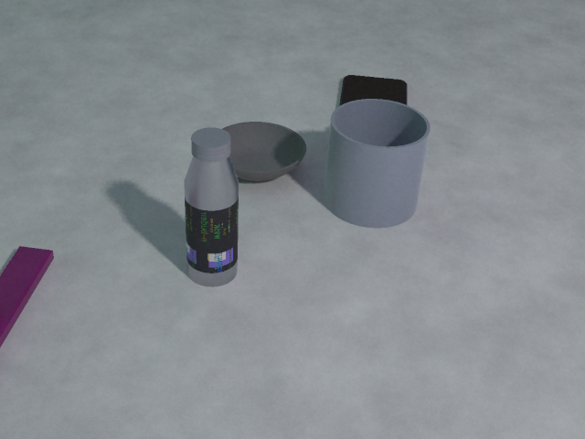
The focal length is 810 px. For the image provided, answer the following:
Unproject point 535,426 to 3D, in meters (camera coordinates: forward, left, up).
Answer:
(0.572, -0.171, -0.146)

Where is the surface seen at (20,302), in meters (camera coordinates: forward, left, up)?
(0.632, 0.214, -0.065)

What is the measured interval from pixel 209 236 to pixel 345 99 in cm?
35.5

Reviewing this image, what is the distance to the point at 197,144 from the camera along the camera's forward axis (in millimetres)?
604

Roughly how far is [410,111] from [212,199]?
0.239 m

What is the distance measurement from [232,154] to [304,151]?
7.9 cm

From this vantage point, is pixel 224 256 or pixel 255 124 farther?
pixel 255 124

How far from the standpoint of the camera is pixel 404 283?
691 mm

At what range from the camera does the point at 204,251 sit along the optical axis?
2.137 ft

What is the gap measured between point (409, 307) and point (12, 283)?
1.058 ft

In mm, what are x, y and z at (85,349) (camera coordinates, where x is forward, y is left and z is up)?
(609, 157, -98)

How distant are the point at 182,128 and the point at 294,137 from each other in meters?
0.133

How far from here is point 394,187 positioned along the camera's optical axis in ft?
2.386

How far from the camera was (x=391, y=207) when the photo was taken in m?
0.741

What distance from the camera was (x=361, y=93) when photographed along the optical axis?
3.117ft

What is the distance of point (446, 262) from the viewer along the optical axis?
0.717 metres

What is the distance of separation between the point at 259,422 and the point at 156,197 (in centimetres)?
28.8

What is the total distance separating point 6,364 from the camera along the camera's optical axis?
0.593 m

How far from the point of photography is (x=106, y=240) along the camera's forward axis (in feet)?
2.352
